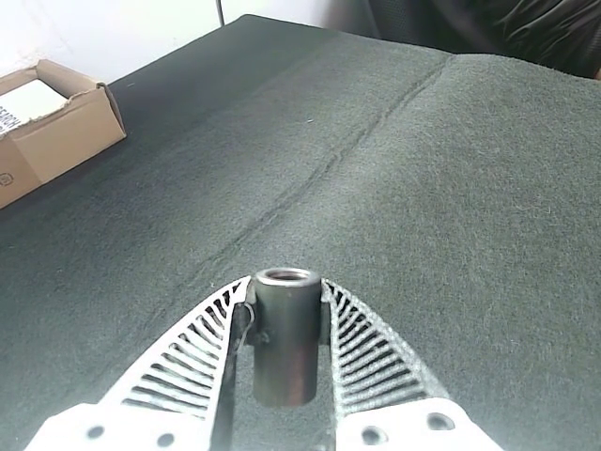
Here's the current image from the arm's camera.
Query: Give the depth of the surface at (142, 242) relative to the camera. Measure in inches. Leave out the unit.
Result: 11.9
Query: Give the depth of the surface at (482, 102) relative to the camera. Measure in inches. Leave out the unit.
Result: 14.4
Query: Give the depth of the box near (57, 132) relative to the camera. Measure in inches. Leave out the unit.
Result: 14.3
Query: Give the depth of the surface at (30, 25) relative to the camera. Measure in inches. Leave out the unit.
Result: 16.2
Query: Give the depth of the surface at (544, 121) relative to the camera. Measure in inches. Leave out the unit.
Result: 13.3
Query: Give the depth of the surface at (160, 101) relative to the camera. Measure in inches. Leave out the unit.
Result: 17.8
